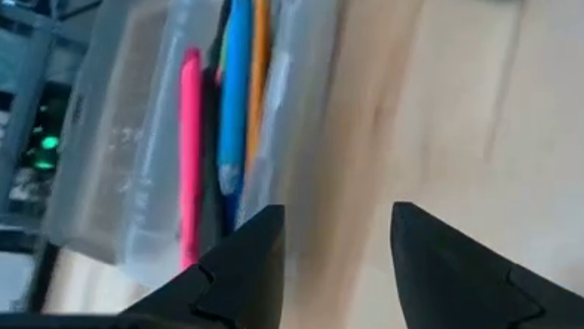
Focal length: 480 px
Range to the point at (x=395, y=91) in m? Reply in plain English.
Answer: Along the camera's viewing axis, the point at (x=395, y=91) is 0.203 m out.
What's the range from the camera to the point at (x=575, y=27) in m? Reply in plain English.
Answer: From the viewpoint of this photo, the point at (x=575, y=27) is 0.150 m away.
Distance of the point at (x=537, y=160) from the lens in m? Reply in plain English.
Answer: The point at (x=537, y=160) has a depth from the camera of 0.152 m.
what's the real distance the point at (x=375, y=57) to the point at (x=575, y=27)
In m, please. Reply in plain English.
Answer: Measured point to point, the point at (x=375, y=57) and the point at (x=575, y=27) are 0.085 m apart.
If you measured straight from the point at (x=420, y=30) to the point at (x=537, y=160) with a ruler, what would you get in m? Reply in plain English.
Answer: A straight line from the point at (x=420, y=30) to the point at (x=537, y=160) would be 0.077 m long.
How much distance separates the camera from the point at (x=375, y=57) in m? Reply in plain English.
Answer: From where the picture was taken, the point at (x=375, y=57) is about 0.216 m away.
